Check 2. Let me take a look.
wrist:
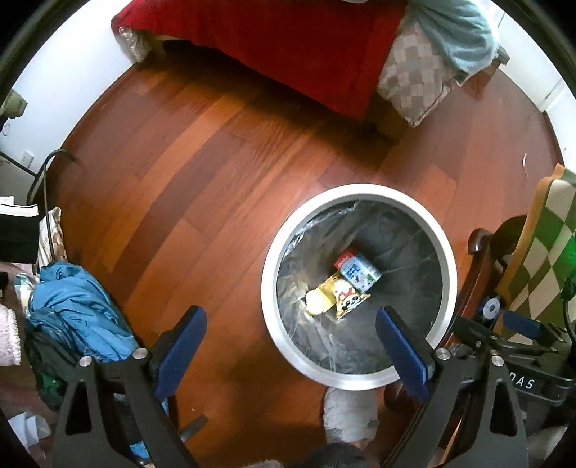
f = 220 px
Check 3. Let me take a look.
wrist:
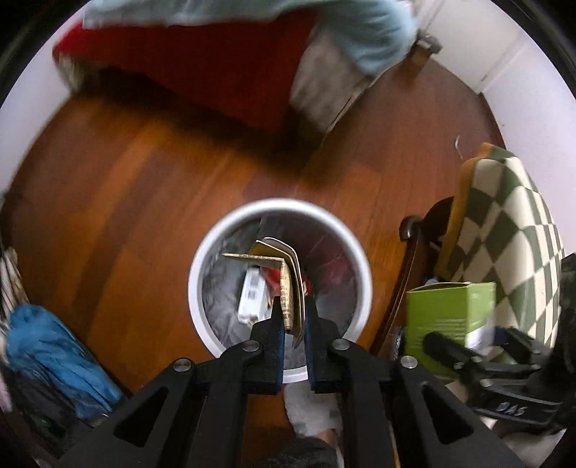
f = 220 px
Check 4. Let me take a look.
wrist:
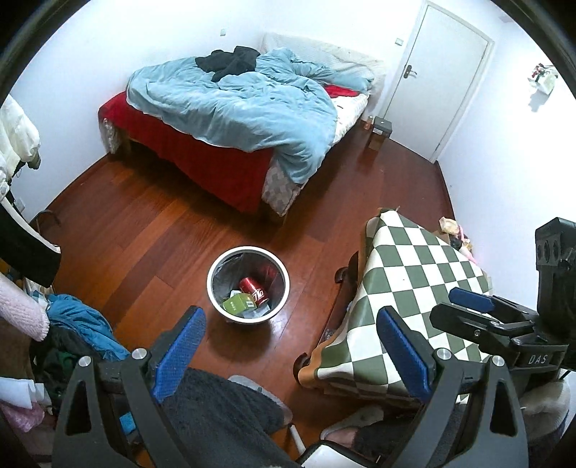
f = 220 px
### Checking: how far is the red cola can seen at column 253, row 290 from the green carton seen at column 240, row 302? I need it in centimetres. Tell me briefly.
Looks like 9.3 centimeters.

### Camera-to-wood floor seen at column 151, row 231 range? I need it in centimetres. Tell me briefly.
It's 94.0 centimeters away.

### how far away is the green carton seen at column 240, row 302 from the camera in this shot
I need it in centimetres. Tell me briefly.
About 65.2 centimeters from the camera.

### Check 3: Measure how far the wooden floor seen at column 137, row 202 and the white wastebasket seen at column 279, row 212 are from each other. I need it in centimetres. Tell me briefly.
About 49.5 centimeters apart.

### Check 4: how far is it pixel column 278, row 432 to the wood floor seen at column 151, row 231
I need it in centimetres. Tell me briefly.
Looks like 103.9 centimeters.

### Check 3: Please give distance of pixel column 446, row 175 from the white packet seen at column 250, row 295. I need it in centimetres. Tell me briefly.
90.9 centimeters

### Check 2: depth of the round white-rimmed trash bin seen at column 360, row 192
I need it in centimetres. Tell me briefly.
24.7 centimeters from the camera.

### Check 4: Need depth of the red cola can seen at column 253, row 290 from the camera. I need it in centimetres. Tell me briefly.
About 73.7 centimeters from the camera.

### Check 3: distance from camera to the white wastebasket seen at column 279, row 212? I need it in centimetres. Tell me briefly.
29.9 centimeters or so.

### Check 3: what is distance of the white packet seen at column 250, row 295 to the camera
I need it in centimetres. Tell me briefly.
Roughly 42.7 centimeters.

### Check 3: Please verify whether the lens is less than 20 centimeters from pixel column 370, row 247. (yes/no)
no

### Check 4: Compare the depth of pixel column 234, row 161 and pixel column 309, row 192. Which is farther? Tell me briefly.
My answer is pixel column 309, row 192.

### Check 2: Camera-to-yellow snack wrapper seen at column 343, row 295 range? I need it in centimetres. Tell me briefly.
Estimated at 41.8 centimeters.

